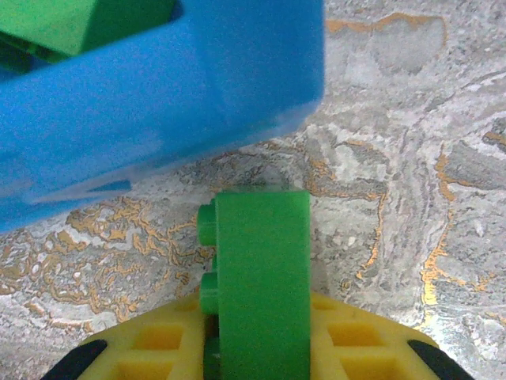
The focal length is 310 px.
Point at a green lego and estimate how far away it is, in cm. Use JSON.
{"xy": [255, 288], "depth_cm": 6.5}
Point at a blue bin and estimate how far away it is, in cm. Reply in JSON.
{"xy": [66, 138], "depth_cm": 3.7}
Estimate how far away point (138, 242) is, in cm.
9.6
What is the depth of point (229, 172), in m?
0.094
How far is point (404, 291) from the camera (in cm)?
9.4
